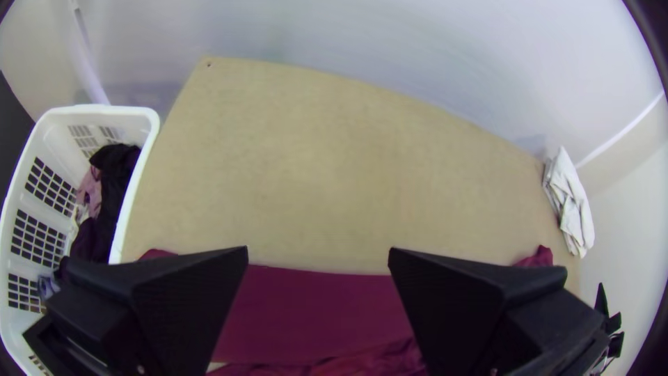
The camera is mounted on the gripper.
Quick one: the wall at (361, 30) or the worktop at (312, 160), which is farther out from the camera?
The wall
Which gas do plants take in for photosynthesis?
Plants take in carbon dioxide for photosynthesis.
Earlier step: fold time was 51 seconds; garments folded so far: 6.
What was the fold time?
The fold time was 51 seconds.
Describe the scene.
A plain tan surface has maroon fabric spread along its near edge, below two black gripper fingers. A white plastic basket holding dark clothes stands on the left, and a folded white cloth lies on the right. Pale walls surround the surface.
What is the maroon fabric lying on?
A plain tan tabletop
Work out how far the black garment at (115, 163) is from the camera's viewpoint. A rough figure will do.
About 0.34 m
